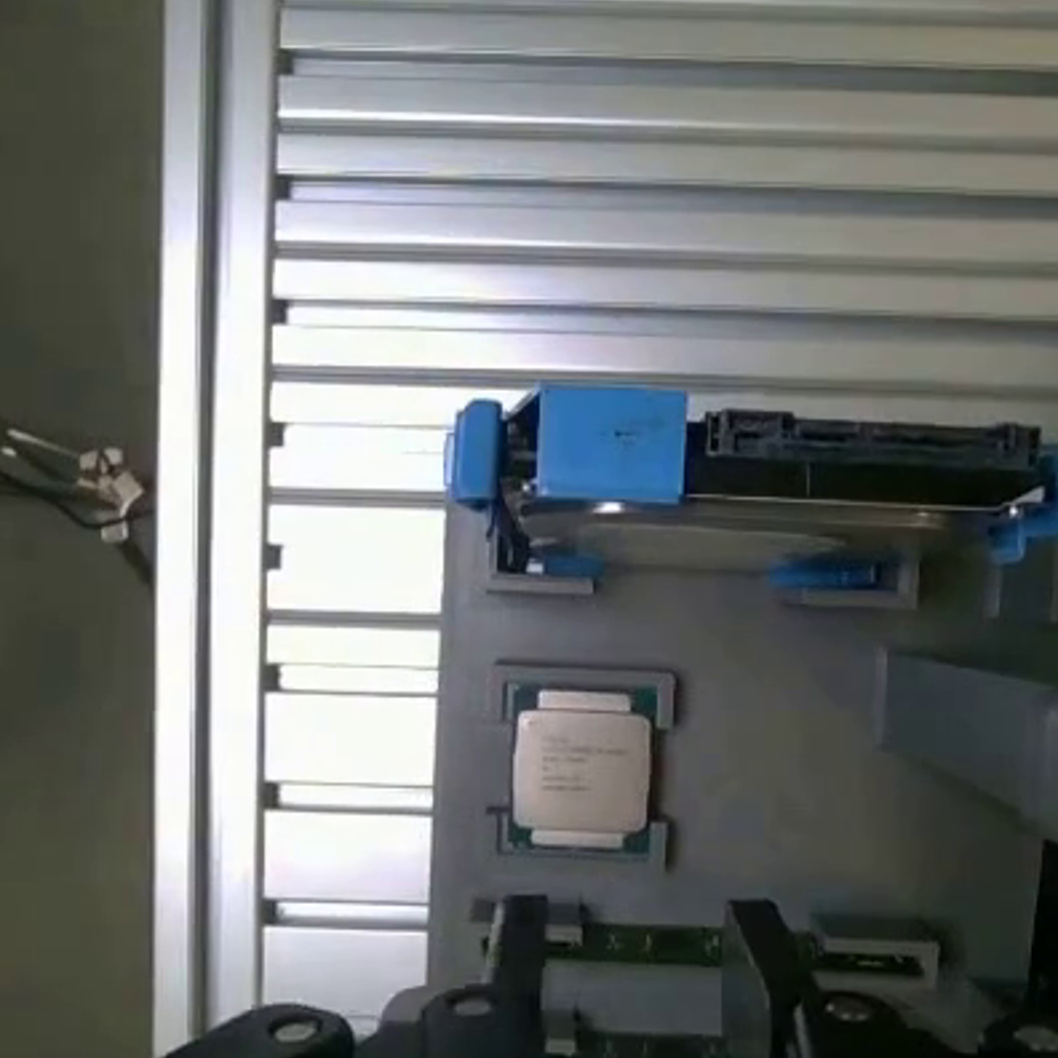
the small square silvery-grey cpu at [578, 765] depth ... 33 cm.
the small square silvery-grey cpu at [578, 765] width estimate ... 4 cm.
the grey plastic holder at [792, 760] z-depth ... 34 cm.
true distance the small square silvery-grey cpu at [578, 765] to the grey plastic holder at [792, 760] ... 7 cm.
